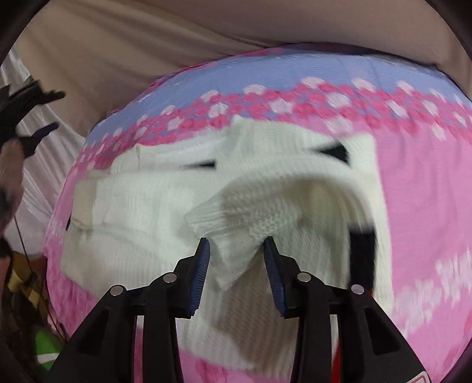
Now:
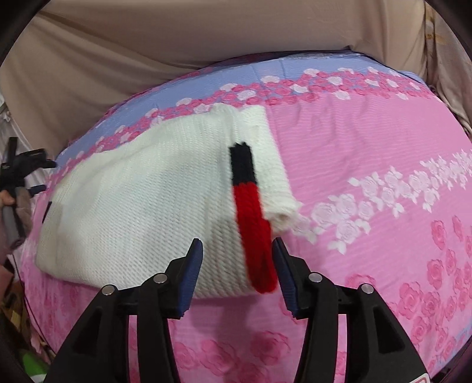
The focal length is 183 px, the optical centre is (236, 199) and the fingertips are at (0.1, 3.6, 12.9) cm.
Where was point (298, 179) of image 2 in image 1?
[399, 254]
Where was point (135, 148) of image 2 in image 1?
[194, 155]
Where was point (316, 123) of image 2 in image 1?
[419, 170]
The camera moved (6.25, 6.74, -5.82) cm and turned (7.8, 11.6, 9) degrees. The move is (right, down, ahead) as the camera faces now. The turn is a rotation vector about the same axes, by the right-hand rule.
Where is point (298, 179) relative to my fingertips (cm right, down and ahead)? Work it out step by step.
Same point in image 1: (399, 254)
Lens distortion: too large to triangulate
Depth by eye ≈ 19.4 cm
Right of the camera ≈ 6.9 cm
Down from the camera ≈ -2.1 cm
Offset = (right, down, depth) - fingertips = (6.9, -2.1, 19.4) - (0.1, 3.6, 12.9) = (6.8, -5.7, 6.5) cm
Is that point where the fingertips would close? no
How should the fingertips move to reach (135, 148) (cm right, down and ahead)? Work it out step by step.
Same point in image 1: (194, 155)
Lens distortion: too large to triangulate
Depth by eye ≈ 25.5 cm
Right of the camera ≈ -16.2 cm
Down from the camera ≈ -8.1 cm
Offset = (right, down, depth) - fingertips = (-16.2, -8.1, 25.5) - (0.1, 3.6, 12.9) = (-16.3, -11.7, 12.6) cm
Is that point where the fingertips would close? no
